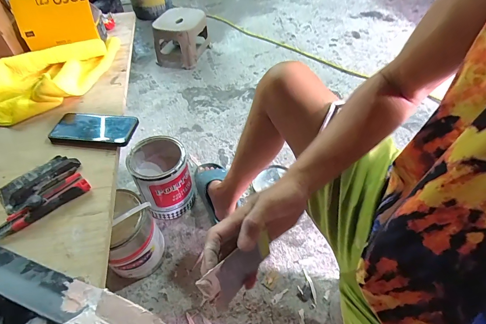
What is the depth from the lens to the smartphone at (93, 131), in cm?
56.4
